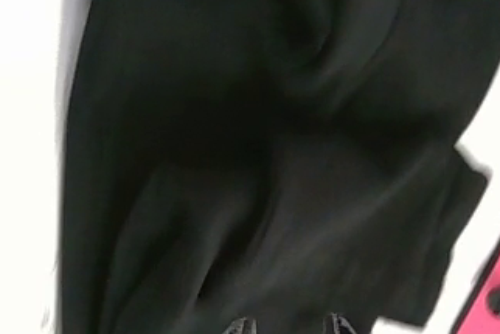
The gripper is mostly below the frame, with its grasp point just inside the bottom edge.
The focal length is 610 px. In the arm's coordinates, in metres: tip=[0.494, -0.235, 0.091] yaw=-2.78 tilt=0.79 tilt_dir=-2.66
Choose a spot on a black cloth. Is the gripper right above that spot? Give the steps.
Black cloth: pixel (295, 36)
Spot straight below the gripper: (171, 236)
Offset right in the picture ≈ 0.053 m
Offset up in the picture ≈ 0.040 m
Picture right, in the arm's axes = (cos(yaw), sin(yaw)) = (cos(-2.78), sin(-2.78)) = (-0.935, -0.354)
Picture up, in the arm's axes = (-sin(yaw), cos(yaw)) = (0.354, -0.935)
Move = offset right × picture right + offset up × picture up = 0.053 × (-0.935, -0.354) + 0.040 × (0.354, -0.935) = (-0.035, -0.056) m
Target = tip + move = (0.494, -0.235) + (-0.035, -0.056) = (0.459, -0.291) m
Distance to move = √((-0.035)² + (-0.056)²) = 0.066 m
Lined up (within 0.02 m)? 0.066 ≥ 0.02, so no
